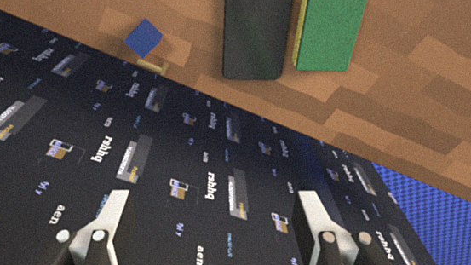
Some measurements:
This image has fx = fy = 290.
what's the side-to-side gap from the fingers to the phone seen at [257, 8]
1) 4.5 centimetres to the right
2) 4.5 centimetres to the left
1
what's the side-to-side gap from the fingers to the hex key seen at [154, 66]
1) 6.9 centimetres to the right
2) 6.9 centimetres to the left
2
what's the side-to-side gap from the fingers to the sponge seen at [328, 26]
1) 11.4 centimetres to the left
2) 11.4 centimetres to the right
2
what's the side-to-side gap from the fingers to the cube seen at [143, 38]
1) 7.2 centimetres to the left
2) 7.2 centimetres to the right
1
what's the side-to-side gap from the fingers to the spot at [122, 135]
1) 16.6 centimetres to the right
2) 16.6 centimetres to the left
2
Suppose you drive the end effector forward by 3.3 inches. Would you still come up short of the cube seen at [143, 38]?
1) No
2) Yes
2
